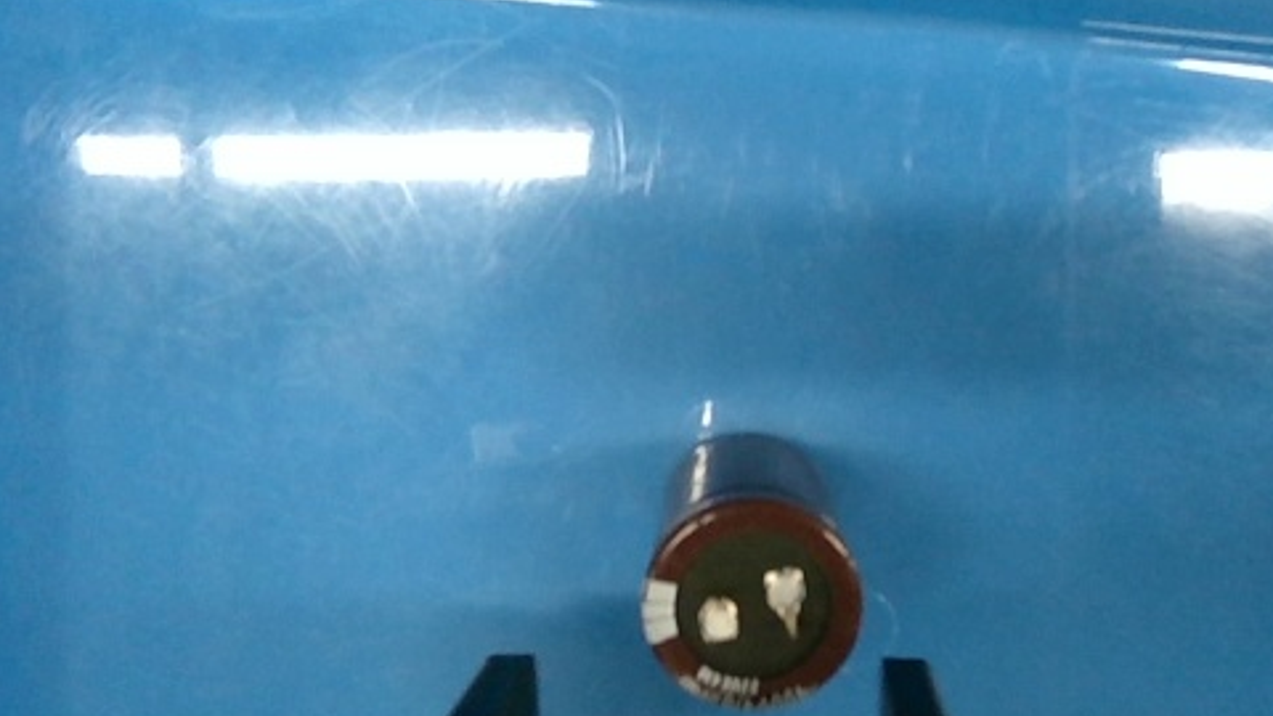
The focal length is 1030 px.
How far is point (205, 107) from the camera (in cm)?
17.3
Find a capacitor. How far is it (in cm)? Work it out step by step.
Location: (754, 597)
Opposite edges: (648, 570), (857, 570)
Span in the image = 857 - 648 = 209 px
Actual span ~ 2.8 cm
Distance = focal length * actual span / span in the image = 1030 * 2.8 / 209 = 13.8 cm
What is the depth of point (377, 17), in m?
0.17
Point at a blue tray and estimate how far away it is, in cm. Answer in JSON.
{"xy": [308, 372], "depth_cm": 18.0}
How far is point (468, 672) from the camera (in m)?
0.19
